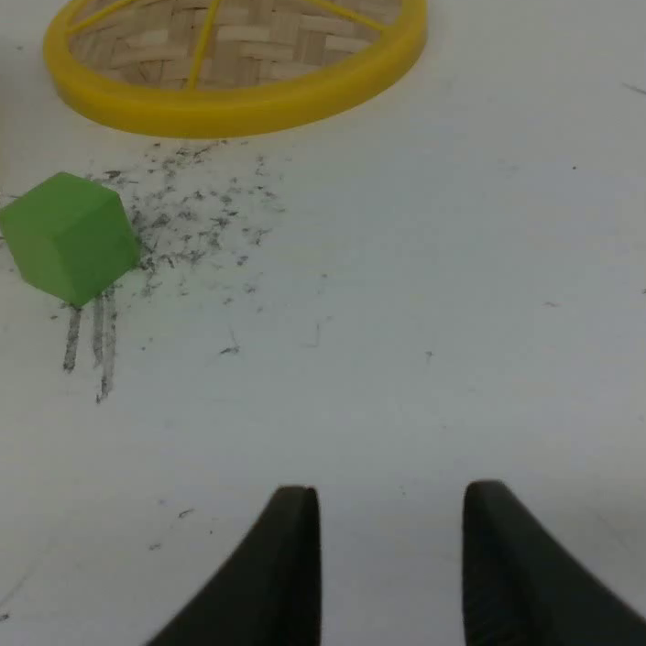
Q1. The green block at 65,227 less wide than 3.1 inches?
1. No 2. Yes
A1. 2

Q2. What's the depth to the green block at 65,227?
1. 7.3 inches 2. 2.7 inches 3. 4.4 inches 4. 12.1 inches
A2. 4

